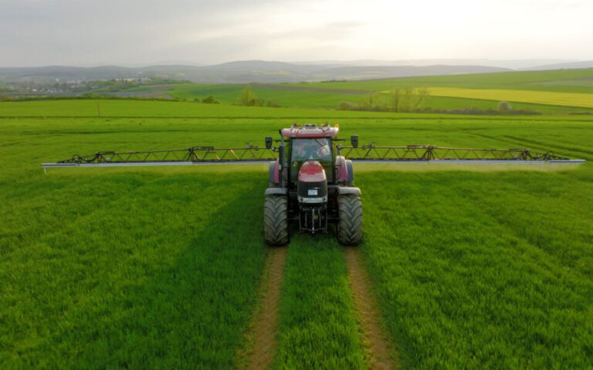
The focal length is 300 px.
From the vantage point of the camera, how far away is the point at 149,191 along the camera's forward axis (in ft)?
39.1

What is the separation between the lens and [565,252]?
734cm

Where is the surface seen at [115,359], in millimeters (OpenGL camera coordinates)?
(-2760, -2666, -4586)

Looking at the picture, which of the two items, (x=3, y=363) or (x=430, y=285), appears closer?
(x=3, y=363)

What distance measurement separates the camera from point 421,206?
1029cm

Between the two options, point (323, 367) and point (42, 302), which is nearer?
point (323, 367)

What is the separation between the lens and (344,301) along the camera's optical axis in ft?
18.7

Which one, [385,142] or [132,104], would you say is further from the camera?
[132,104]

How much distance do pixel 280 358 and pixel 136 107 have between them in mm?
56745

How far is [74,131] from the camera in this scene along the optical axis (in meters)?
28.6

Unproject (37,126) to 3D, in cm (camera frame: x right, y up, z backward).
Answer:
(-2703, 616, -3139)

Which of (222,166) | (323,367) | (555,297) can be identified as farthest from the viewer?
(222,166)

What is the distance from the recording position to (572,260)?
698 centimetres

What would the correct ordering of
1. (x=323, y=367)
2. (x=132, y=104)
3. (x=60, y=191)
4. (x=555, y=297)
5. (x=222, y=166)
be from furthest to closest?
(x=132, y=104), (x=222, y=166), (x=60, y=191), (x=555, y=297), (x=323, y=367)

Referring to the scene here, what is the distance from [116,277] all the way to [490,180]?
13889 millimetres

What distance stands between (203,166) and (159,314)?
10.0 metres

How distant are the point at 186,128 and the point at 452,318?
29.8m

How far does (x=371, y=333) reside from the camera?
17.0 ft

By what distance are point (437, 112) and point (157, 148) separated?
47.6 metres

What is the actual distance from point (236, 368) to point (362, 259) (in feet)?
12.7

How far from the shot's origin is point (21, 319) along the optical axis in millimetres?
5363

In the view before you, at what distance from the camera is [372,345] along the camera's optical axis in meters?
4.95

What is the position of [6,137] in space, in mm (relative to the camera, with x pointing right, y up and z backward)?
(-24593, 4028, -25516)
